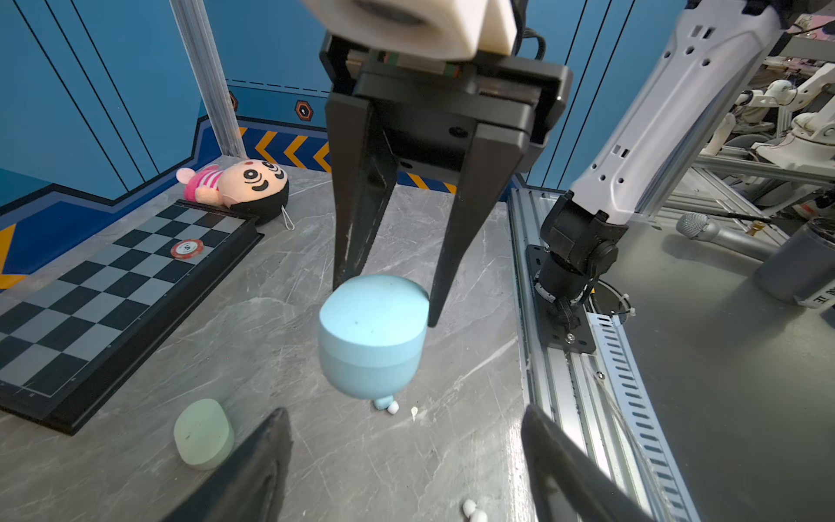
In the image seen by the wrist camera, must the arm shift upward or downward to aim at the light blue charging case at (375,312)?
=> up
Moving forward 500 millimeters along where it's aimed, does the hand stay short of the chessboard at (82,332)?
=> no
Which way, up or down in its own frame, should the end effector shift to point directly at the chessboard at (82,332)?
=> down
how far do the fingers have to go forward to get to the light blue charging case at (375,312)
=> about 23 millimeters
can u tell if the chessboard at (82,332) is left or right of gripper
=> left
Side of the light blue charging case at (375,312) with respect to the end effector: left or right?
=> left
